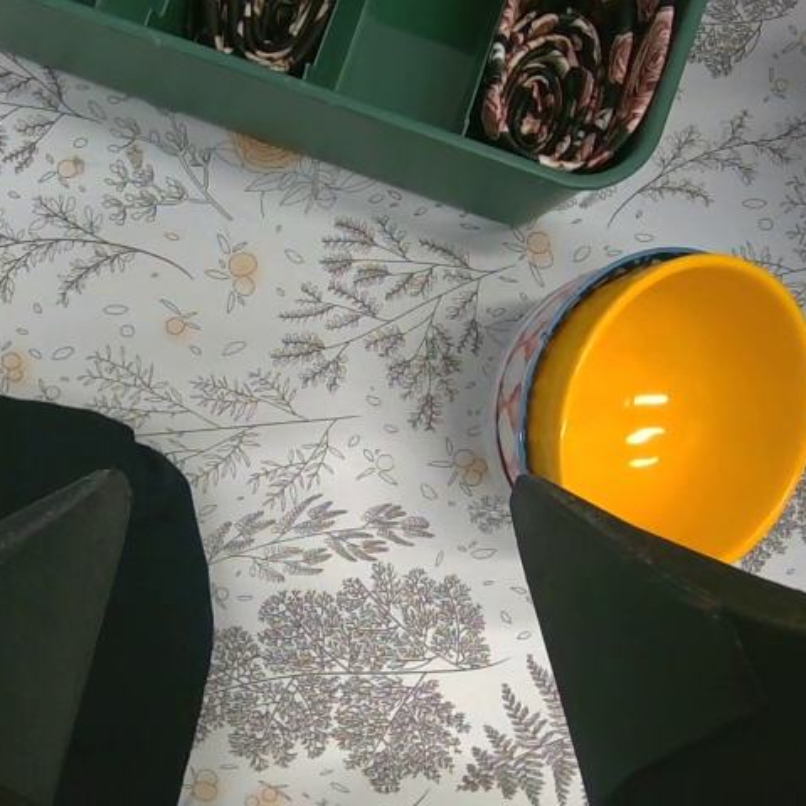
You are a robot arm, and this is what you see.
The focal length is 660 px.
[request] Lateral shift needed to align the end effector with the green tray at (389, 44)?
[reply] 0.030 m to the right.
[request] After a 0.3 m push forward along its pointing axis, is the end effector still shy of the green tray? (Y/N)
[reply] N.
[request] Left of the end effector or right of it, where's the round orange-yellow ceramic bowl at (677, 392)?
[reply] Right.
